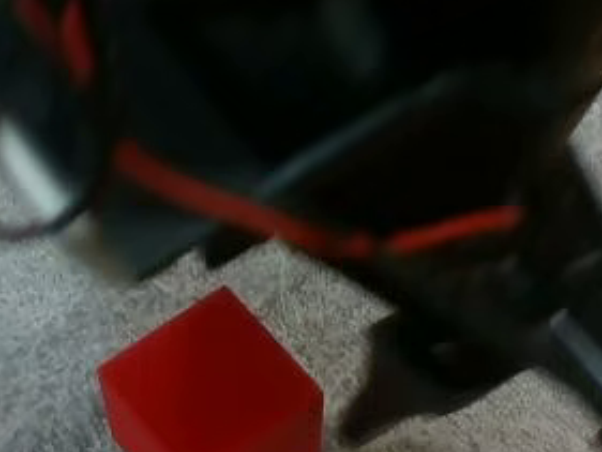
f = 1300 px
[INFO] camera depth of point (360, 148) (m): 0.171
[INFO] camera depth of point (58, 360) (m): 0.302
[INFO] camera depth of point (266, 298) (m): 0.324
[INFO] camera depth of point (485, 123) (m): 0.177
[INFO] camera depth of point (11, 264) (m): 0.316
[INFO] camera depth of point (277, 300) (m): 0.323
